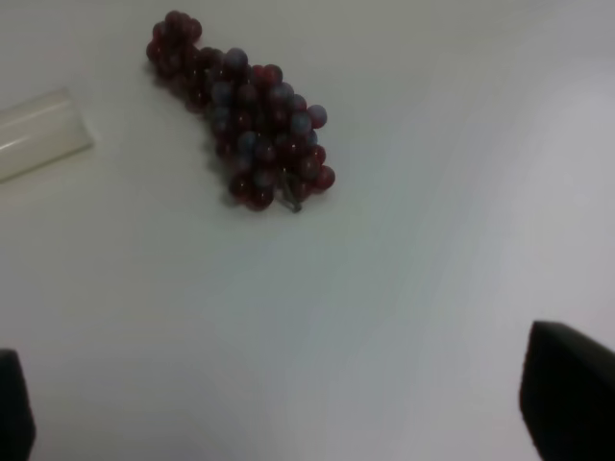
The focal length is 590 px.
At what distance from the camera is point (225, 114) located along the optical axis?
45.2 centimetres

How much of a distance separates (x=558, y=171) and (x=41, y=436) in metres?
0.409

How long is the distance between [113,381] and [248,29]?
0.354m

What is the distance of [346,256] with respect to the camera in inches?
16.78

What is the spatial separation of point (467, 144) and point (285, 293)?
7.73 inches

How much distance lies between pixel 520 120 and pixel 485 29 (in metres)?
0.117

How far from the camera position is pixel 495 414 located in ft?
1.185

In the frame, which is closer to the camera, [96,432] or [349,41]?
[96,432]

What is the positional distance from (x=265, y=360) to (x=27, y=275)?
18.8cm

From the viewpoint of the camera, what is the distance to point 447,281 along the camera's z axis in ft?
1.351

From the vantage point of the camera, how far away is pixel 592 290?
40.4cm

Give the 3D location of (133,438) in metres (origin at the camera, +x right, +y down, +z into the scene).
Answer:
(-0.109, 0.119, 0.362)

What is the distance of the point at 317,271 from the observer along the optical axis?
421 mm

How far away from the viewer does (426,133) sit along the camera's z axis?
488 millimetres

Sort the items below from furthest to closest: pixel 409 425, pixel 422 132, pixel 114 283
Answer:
pixel 422 132
pixel 114 283
pixel 409 425

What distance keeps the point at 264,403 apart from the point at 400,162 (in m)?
0.218

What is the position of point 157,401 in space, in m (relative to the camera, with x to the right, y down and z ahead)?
(-0.098, 0.100, 0.374)

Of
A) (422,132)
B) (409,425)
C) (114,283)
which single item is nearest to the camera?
(409,425)

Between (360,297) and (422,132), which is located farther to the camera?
(422,132)

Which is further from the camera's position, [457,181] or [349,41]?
[349,41]

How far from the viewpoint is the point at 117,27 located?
1.894 feet

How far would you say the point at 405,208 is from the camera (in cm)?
44.7

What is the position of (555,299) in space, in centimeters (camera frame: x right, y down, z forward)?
(16.4, 3.8, 40.2)
